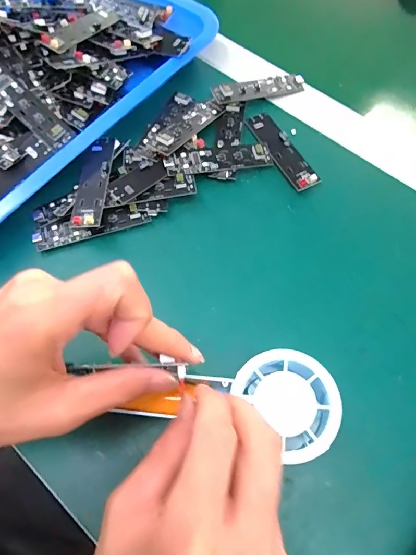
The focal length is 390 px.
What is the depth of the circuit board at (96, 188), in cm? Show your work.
Edges: (103, 138), (84, 228)
Physical size ≈ 7.4 cm
Size in pixels = √((103 − 84)² + (228 − 138)²) = 92 px
Distance = focal length × physical size ÷ size in pixels = 390 × 7.4 ÷ 92 = 31.4 cm
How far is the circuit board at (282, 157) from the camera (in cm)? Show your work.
Edges: (255, 115), (309, 188)
Physical size ≈ 8.0 cm
Size in pixels = √((309 − 255)² + (188 − 115)²) = 91 px
Distance = focal length × physical size ÷ size in pixels = 390 × 8.0 ÷ 91 = 34.3 cm
